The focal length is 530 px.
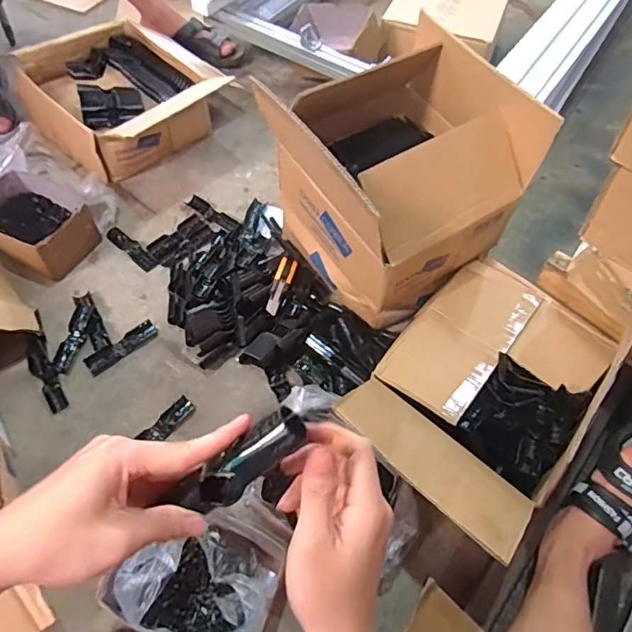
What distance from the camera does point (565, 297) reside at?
910 mm

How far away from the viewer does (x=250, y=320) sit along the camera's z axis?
92.4 cm

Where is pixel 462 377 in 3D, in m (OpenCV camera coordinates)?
(0.221, 0.093, 0.803)

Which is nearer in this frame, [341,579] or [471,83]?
[341,579]

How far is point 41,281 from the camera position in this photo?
1.046 meters

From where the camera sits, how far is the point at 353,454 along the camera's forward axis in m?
0.366

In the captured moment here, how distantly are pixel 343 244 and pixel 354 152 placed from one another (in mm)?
260

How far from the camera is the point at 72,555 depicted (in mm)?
313

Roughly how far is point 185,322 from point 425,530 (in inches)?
20.14

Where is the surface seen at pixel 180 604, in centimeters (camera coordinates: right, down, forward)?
(-18.1, 38.6, 72.1)

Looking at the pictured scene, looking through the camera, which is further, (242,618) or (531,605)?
(242,618)

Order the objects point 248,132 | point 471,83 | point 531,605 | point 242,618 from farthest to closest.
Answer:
point 248,132, point 471,83, point 242,618, point 531,605

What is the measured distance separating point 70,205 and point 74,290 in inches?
7.78

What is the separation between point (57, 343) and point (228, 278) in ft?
1.030

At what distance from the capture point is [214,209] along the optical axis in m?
1.134

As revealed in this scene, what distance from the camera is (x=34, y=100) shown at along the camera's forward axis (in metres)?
1.150

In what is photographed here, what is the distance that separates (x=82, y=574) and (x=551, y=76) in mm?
1215

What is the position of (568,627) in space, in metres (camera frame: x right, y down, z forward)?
(0.269, 0.331, 0.570)

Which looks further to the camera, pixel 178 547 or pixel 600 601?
pixel 600 601

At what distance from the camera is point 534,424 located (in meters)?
0.776

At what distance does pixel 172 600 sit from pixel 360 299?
522 millimetres

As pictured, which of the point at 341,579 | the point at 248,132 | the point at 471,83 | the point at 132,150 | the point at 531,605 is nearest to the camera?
the point at 341,579

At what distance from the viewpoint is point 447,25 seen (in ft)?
4.284
